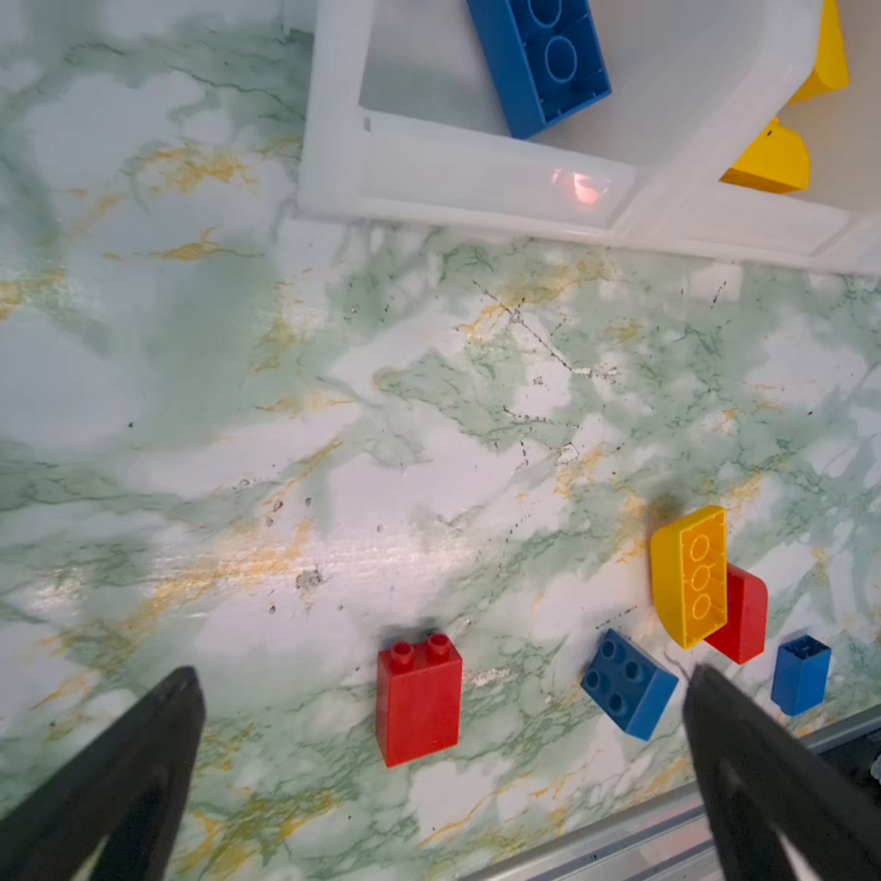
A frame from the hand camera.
Which one is less deep in the scene, the small red two-stud plastic brick at pixel (418,671) or the blue lego at pixel (539,44)?
(A) the blue lego
(B) the small red two-stud plastic brick
(A) the blue lego
The small red two-stud plastic brick at pixel (418,671) — how wide is it in reality?
(A) 4 centimeters
(B) 2 centimeters
(A) 4 centimeters
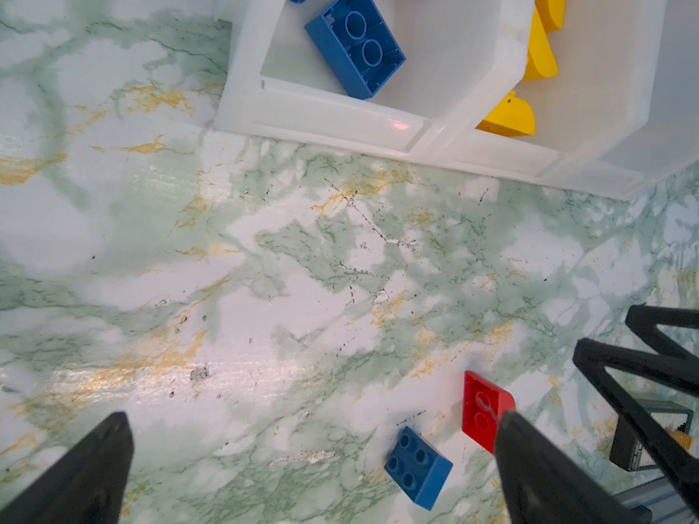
Which one is less deep in the scene, the small red two-stud plastic brick at pixel (486,401) or the blue lego at pixel (350,32)?
(A) the small red two-stud plastic brick
(B) the blue lego
(B) the blue lego
The blue lego at pixel (350,32) — how wide is it in reality?
(A) 7 centimeters
(B) 27 centimeters
(C) 14 centimeters
(D) 4 centimeters
(D) 4 centimeters
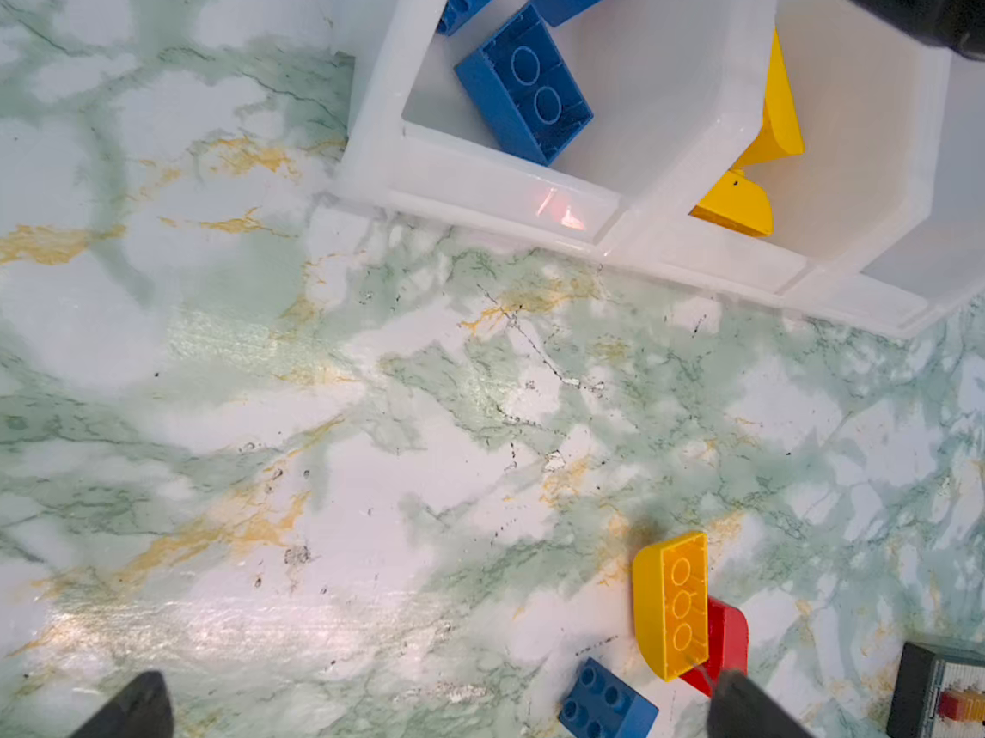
Which one is less deep in the scene, the blue lego at pixel (517,79) or the blue two-stud brick at pixel (609,716)?
(A) the blue two-stud brick
(B) the blue lego
(B) the blue lego
